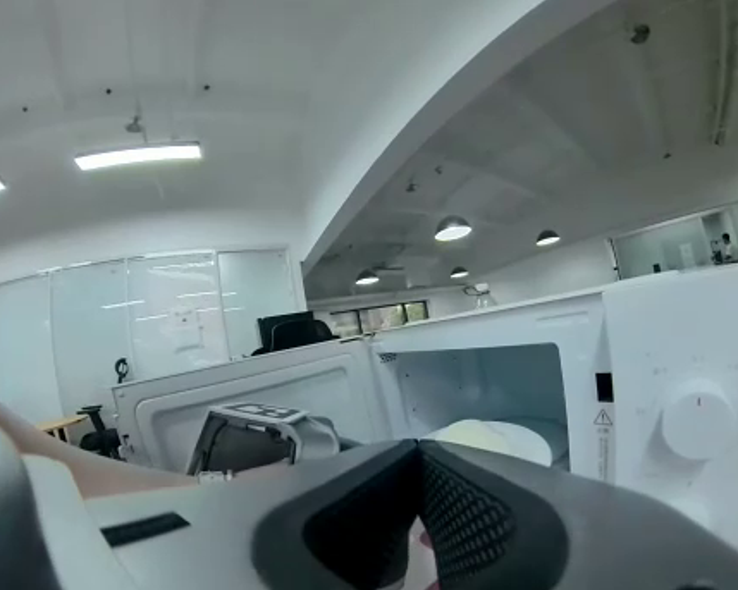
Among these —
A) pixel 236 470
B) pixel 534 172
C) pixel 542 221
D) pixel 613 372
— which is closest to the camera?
pixel 613 372

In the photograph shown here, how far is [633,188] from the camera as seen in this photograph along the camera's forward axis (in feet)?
9.400

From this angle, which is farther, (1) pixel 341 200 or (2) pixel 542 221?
(2) pixel 542 221

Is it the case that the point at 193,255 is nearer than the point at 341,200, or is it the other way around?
the point at 341,200

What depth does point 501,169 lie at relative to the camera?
11.232 feet

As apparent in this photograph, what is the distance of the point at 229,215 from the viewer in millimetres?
3298

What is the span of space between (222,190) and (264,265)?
118.7 cm

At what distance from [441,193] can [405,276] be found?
2.295 m

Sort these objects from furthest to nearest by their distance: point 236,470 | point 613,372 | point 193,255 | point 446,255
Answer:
point 446,255, point 193,255, point 236,470, point 613,372

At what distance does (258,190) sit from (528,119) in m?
3.556

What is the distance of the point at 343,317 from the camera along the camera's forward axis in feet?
18.777

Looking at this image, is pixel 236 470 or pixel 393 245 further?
pixel 393 245

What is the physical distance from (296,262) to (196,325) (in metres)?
1.471

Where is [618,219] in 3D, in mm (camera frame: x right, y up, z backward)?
(4244, 1471, -3221)

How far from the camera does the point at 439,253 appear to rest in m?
5.819

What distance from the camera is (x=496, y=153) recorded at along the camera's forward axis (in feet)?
10.218

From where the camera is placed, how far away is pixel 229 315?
3.141m

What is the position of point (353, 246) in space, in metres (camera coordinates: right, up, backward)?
(-0.325, 0.981, -5.358)

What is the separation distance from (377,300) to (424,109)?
15.686 feet

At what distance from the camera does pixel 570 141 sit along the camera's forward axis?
2652 millimetres

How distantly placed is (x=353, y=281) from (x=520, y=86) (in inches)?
176.69

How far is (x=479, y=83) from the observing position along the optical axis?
3.426 ft

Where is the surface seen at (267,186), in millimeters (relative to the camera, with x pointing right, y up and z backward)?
(-1435, 1502, -3533)
